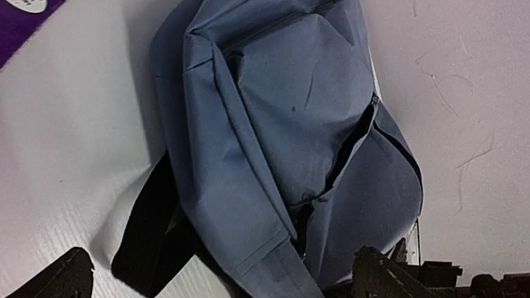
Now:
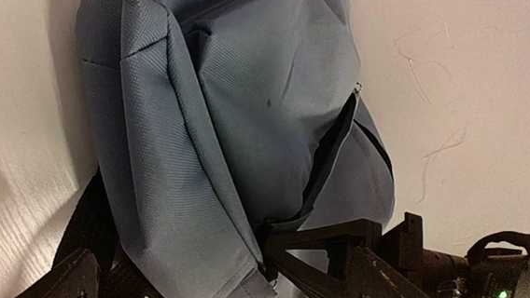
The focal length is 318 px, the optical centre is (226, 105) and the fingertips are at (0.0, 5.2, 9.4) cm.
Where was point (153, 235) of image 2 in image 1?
[204, 202]
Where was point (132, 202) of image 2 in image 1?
[190, 175]
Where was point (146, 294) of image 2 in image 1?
[195, 250]
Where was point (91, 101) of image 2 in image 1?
[160, 103]
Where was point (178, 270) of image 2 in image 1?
[222, 230]
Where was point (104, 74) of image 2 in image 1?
[169, 84]
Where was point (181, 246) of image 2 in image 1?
[226, 212]
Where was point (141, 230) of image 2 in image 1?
[196, 197]
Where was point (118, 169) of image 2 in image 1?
[181, 150]
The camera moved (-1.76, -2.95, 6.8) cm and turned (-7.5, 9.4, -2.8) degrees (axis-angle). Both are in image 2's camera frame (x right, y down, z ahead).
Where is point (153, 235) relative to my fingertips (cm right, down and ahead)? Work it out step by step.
In image 1: (204, 202)
Lens distortion: too large to triangulate
Depth: about 13.0 cm
Right of the camera: about -3.2 cm
Down from the camera: about 5.7 cm
Offset = (right, down, depth) - fingertips = (-3.2, 5.7, 13.0) - (0.0, 5.2, 9.4) = (-3.2, 0.5, 3.6) cm
Between the fingers? no
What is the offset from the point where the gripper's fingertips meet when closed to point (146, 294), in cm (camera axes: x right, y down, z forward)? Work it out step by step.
In image 1: (195, 250)
Lens distortion: too large to triangulate
Depth: about 15.7 cm
Right of the camera: about -4.6 cm
Down from the camera: about 10.9 cm
Offset = (right, down, depth) - fingertips = (-4.6, 10.9, 15.7) - (0.0, 5.2, 9.4) = (-4.6, 5.7, 6.3) cm
Between the fingers? no
